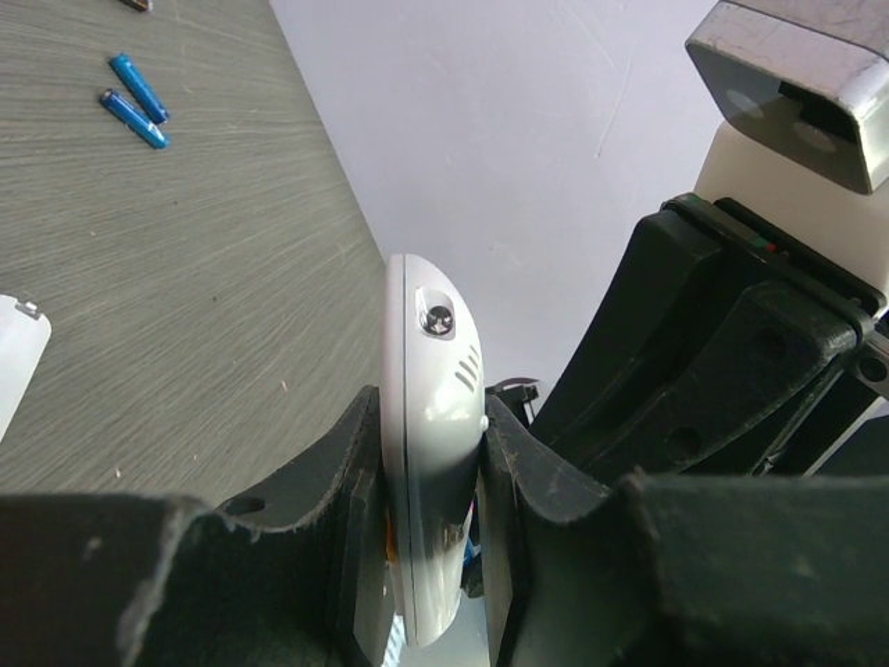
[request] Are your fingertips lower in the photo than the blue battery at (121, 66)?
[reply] Yes.
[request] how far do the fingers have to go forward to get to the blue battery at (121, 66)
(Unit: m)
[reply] The blue battery at (121, 66): 0.256 meters.
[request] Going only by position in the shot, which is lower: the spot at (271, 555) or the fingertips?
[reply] The spot at (271, 555) is lower in the shot.
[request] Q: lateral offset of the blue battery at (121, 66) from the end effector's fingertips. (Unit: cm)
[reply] Looks like 19.2 centimeters to the left.
